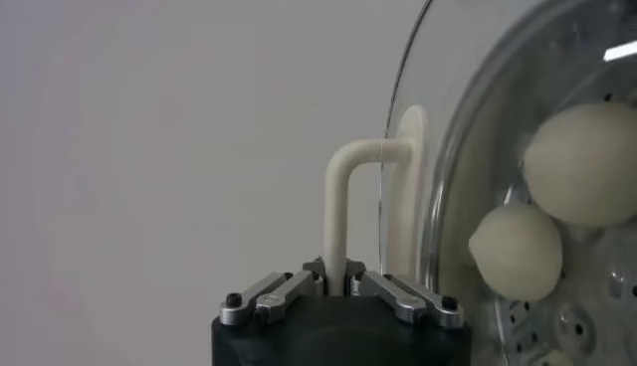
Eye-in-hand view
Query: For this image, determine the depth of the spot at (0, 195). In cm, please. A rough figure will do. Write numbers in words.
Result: Fifty-five centimetres
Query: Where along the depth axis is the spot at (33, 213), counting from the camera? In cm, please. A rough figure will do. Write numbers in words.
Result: Fifty-five centimetres
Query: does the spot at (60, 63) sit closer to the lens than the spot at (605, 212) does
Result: No
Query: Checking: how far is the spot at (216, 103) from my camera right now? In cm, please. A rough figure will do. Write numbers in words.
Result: Fifty-two centimetres
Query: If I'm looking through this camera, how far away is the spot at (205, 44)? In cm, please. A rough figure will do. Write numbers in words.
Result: Fifty-one centimetres
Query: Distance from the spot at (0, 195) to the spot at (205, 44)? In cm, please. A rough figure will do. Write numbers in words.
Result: Forty-three centimetres
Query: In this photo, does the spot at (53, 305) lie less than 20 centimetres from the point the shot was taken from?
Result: No
